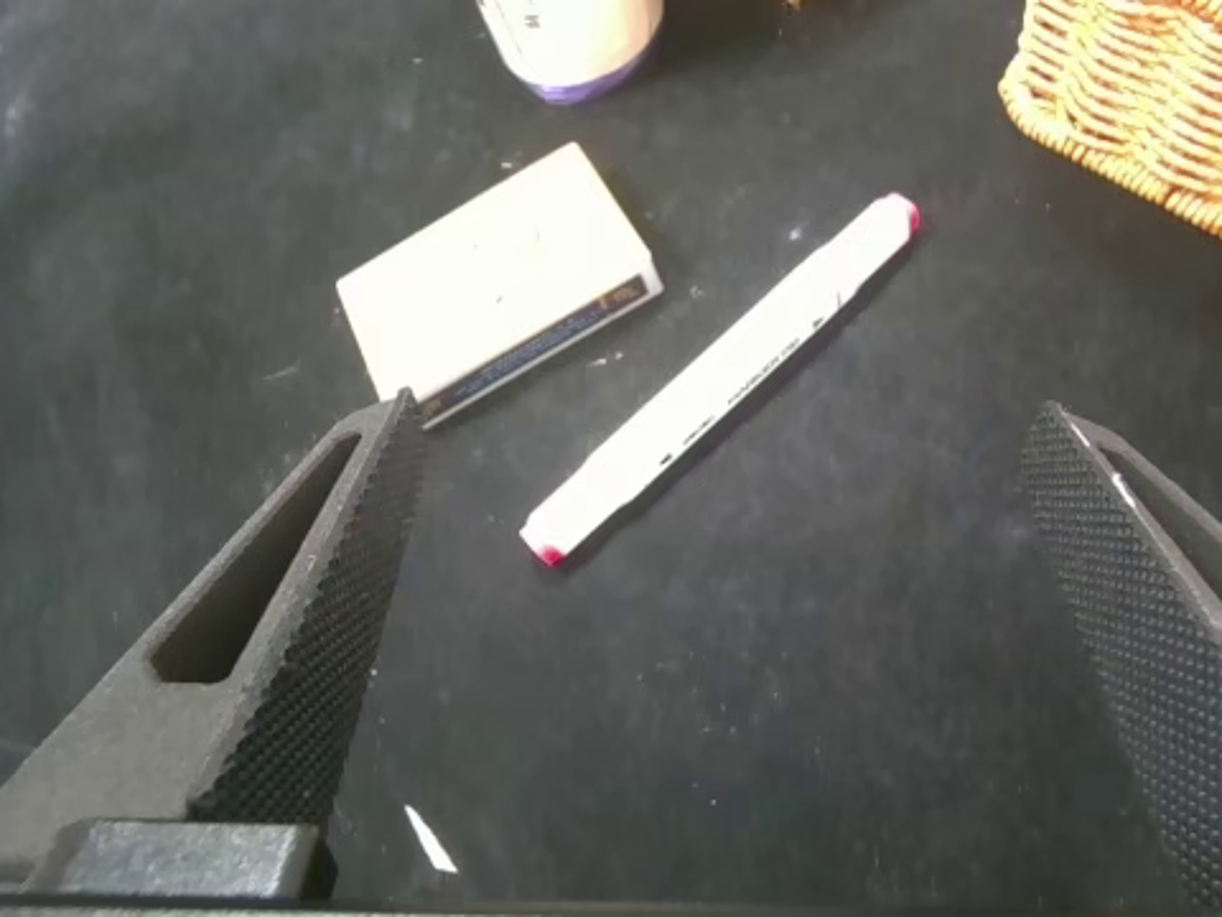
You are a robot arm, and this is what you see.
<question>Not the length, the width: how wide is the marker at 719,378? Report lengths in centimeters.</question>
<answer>It's about 1.8cm across.</answer>
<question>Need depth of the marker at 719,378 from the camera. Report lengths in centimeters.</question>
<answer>23.7cm, roughly.</answer>
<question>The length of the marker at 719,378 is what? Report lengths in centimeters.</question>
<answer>Maybe 15.0cm.</answer>
